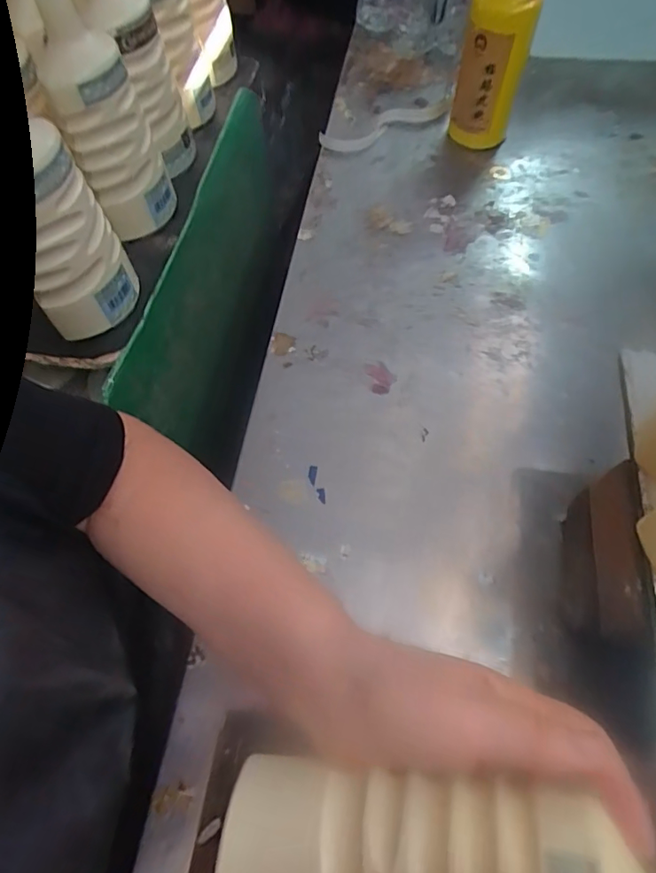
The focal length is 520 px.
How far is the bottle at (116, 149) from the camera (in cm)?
52.9
